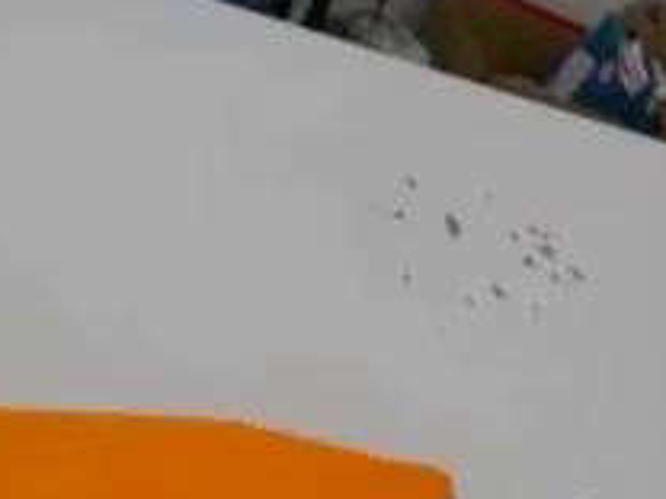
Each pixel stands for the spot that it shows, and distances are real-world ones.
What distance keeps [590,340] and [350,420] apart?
155mm

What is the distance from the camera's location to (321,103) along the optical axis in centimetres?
52.8

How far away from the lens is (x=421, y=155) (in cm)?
53.4

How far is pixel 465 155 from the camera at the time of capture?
0.555 m

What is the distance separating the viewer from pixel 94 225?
38.8 cm

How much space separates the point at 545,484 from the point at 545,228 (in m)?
0.183

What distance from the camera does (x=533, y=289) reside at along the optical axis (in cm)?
48.3

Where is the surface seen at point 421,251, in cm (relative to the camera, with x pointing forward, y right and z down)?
(46.9, 4.0, 0.1)

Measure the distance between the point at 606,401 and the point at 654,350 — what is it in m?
0.064

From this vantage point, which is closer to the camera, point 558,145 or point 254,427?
point 254,427

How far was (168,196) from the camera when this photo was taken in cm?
41.9

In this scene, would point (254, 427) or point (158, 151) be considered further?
point (158, 151)

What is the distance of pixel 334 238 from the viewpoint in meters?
0.446

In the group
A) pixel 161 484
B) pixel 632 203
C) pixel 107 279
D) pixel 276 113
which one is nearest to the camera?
pixel 161 484

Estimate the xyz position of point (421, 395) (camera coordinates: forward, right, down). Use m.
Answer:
(0.393, 0.034, 0.055)

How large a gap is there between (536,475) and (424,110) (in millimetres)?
247

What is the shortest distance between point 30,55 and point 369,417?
0.682 ft

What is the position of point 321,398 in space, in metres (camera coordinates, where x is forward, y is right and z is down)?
(0.369, -0.003, 0.052)

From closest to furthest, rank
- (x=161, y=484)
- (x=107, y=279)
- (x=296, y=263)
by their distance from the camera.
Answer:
(x=161, y=484), (x=107, y=279), (x=296, y=263)

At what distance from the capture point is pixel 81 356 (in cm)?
33.8

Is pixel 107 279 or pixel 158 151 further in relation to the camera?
pixel 158 151

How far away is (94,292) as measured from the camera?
363 millimetres

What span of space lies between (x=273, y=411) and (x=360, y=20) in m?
1.644
